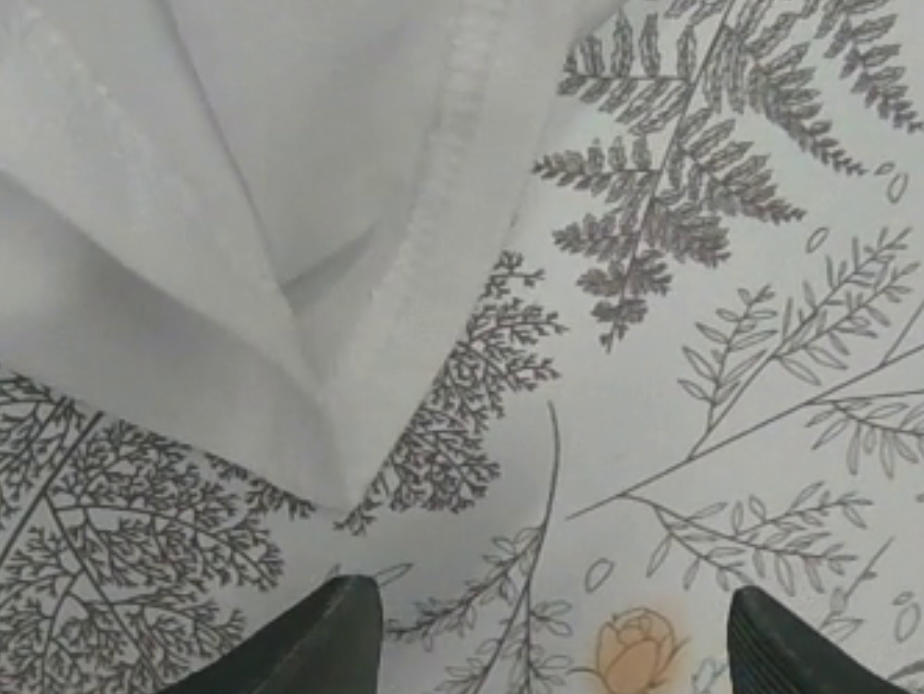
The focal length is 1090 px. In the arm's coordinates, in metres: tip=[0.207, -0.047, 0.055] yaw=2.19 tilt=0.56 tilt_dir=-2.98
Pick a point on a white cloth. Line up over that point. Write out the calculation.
White cloth: pixel (154, 95)
Spot straight below the gripper: (480, 486)
Offset right in the picture: about -0.043 m
Offset up in the picture: about 0.067 m
Picture right, in the arm's axes = (cos(yaw), sin(yaw)) = (cos(2.19), sin(2.19)) = (-0.580, 0.814)
Picture up, in the arm's axes = (-sin(yaw), cos(yaw)) = (-0.814, -0.580)
Move = offset right * picture right + offset up * picture up = -0.043 * (-0.580, 0.814) + 0.067 * (-0.814, -0.580) = (-0.030, -0.074) m
New position = tip + move = (0.207, -0.047) + (-0.030, -0.074) = (0.177, -0.121) m
Distance to move = sqrt((-0.030)^2 + (-0.074)^2) = 0.080 m
Lined up before the move (within 0.02 m)? 0.080 >= 0.02, so no
